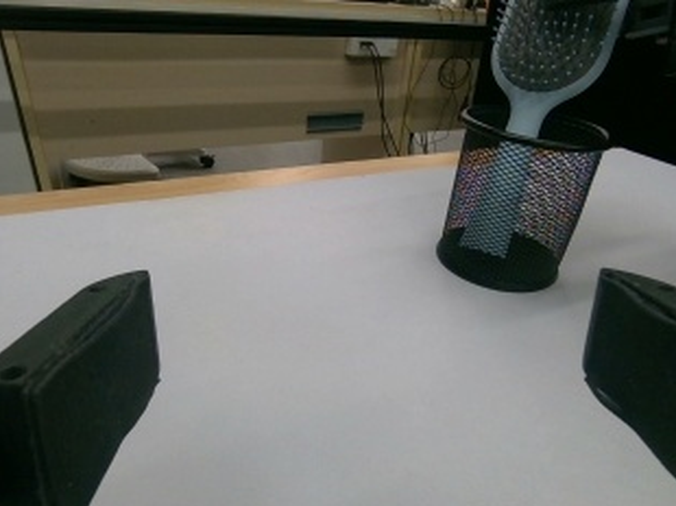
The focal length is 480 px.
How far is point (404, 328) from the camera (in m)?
0.263
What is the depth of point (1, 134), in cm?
116.0
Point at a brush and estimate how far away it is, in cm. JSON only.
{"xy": [557, 33], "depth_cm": 28.9}
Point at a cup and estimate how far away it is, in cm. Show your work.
Pixel: (522, 184)
Edges: (455, 188), (579, 212)
Span in pixels = √((579 − 455)² + (212 − 188)²) = 126 px
Actual span ≈ 7.4 cm
Depth = focal length × actual span ÷ span in pixels = 480 × 7.4 ÷ 126 = 28.2 cm
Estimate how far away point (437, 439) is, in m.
0.198
